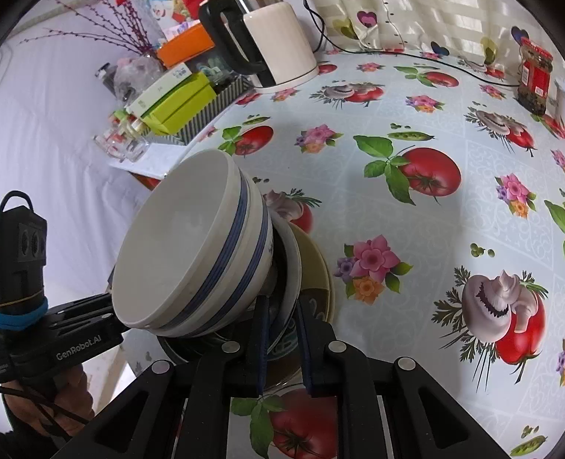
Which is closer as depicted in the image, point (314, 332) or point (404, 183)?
point (314, 332)

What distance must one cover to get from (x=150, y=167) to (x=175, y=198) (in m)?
0.412

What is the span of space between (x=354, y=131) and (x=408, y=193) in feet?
0.372

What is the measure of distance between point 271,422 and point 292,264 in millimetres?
133

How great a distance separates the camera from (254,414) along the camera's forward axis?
0.461 ft

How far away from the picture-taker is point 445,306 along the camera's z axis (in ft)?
0.426

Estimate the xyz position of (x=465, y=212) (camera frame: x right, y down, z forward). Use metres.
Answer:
(0.163, -0.018, 0.155)

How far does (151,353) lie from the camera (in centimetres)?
20.8

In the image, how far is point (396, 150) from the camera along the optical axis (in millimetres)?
217

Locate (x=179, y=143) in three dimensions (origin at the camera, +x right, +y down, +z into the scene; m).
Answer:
(-0.222, -0.190, 0.436)

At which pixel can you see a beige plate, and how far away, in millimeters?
(318, 266), 153 millimeters

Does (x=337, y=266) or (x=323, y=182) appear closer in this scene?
(x=337, y=266)

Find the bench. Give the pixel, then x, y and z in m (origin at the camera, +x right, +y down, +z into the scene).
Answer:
[445,103], at (0.232, -0.184, 0.225)

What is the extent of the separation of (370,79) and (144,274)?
424 millimetres

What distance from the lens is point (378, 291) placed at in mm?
158

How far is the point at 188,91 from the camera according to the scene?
402 millimetres

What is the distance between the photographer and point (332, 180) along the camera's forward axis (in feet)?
0.747

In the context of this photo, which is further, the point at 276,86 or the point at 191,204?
the point at 276,86

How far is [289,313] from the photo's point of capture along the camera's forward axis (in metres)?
0.122
